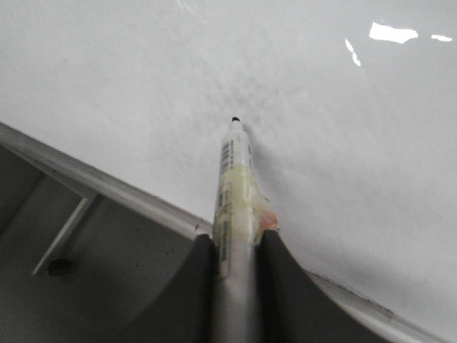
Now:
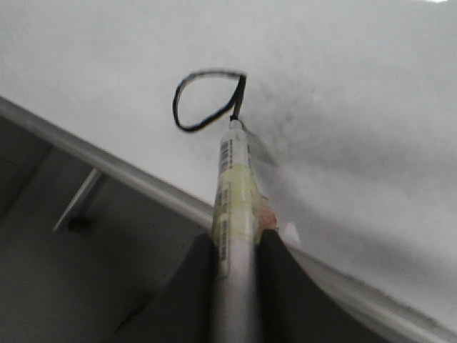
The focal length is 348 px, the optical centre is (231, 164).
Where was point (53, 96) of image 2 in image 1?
[46, 115]
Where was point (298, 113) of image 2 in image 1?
[265, 113]
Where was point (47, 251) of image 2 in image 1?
[25, 296]
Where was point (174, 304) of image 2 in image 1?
on the gripper
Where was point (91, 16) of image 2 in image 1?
[85, 39]
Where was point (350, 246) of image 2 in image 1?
[317, 235]
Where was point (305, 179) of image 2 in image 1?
[274, 174]
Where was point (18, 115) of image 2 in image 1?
[11, 135]
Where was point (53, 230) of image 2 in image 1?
[32, 273]
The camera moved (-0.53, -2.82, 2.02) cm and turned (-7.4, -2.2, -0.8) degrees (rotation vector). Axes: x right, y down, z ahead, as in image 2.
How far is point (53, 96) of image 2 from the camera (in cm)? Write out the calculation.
Same point in image 1: (46, 115)
Lens distortion: small
Corrected for the turn = (46, 115) rotated by (7.4, 2.2, 0.8) degrees = (59, 67)
Parallax in y = 67 - 96 = -29 px
Pixels from centre = 67 - 164 = -97 px
Depth = (focal length * move down - pixels from centre * move ahead) / parallax = (348 * (-2.82) - (-97) * 2.02) / (-29) = (-981.36 - (-195.94)) / (-29) = -785.42 / (-29) = 27.1 cm
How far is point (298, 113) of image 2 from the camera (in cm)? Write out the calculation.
Same point in image 1: (265, 113)
Lens distortion: small
Corrected for the turn = (265, 113) rotated by (7.4, 2.2, 0.8) degrees = (281, 66)
Parallax in y = 66 - 113 = -47 px
Pixels from centre = 66 - 164 = -98 px
Depth = (focal length * move down - pixels from centre * move ahead) / parallax = (348 * (-2.82) - (-98) * 2.02) / (-47) = (-981.36 - (-197.96)) / (-47) = -783.4 / (-47) = 16.7 cm
